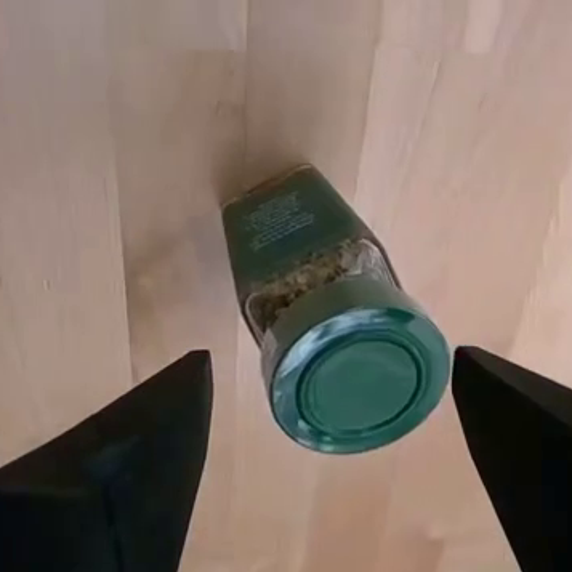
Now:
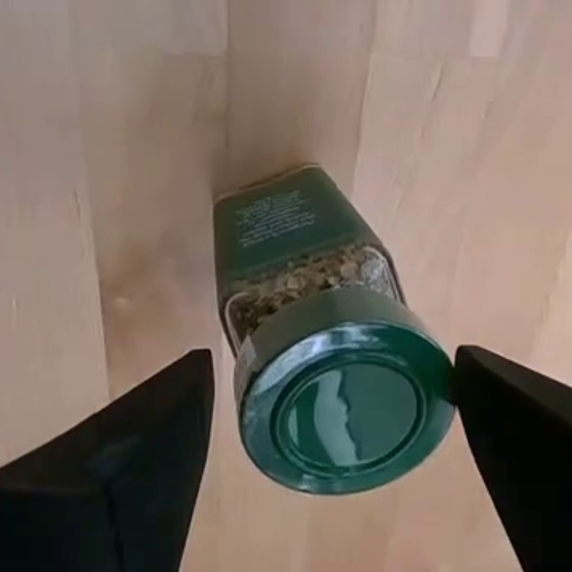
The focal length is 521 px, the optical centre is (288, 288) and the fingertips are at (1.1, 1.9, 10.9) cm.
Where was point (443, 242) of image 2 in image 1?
[438, 227]
